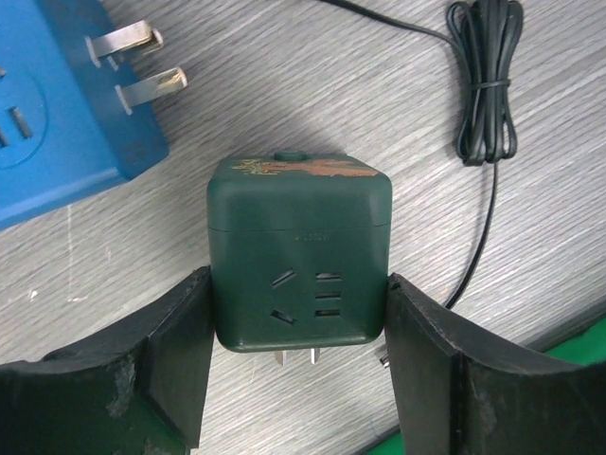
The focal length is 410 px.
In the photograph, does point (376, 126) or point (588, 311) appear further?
point (588, 311)

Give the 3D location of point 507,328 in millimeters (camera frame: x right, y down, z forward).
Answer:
(107, 53, 210)

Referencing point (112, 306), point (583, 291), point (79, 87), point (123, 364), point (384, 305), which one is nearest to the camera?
point (123, 364)

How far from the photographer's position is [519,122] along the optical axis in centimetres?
17.9

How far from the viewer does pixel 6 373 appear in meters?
0.04

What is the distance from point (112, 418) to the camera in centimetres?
6.7

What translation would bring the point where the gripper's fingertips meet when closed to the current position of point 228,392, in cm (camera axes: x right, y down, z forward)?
(-3.7, 6.3, 5.5)

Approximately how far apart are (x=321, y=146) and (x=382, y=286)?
7.1 cm

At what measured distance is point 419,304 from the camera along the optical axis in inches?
4.28

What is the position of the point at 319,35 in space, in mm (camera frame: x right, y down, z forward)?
(7, -75, 161)

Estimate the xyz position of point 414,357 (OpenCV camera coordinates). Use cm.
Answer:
(2.9, 3.4, 10.5)

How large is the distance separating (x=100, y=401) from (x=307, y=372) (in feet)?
0.50

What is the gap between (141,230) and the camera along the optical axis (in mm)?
176

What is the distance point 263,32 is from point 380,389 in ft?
0.58

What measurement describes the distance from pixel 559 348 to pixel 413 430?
14.4 centimetres

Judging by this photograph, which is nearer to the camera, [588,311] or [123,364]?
[123,364]

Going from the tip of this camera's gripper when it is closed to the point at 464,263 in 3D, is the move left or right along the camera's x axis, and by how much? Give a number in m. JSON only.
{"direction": "right", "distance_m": 0.078}

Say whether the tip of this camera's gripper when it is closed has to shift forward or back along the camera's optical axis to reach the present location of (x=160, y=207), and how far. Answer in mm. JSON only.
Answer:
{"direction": "forward", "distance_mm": 25}

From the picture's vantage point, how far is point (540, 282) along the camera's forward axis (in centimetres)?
20.4

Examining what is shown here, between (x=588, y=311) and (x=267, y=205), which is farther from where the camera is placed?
(x=588, y=311)

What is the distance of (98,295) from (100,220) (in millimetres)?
35

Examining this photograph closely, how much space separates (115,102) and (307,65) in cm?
7.6

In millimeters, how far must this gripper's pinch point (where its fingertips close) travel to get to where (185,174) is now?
68

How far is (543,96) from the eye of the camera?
6.95 inches

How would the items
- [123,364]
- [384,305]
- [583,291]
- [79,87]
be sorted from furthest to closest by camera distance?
1. [583,291]
2. [384,305]
3. [79,87]
4. [123,364]

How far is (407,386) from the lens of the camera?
0.11 metres

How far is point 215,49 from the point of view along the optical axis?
6.24 inches
